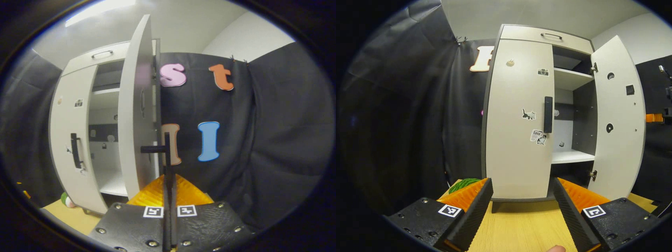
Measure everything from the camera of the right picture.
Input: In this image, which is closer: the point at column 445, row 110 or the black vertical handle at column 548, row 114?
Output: the black vertical handle at column 548, row 114
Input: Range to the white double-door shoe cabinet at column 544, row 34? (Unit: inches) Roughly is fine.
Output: 17 inches
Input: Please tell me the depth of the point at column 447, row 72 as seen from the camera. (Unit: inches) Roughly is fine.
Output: 31 inches
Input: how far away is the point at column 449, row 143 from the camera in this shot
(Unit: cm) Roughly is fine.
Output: 83 centimetres
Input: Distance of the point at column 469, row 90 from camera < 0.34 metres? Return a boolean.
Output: false
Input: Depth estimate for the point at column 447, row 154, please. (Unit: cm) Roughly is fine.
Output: 83 centimetres
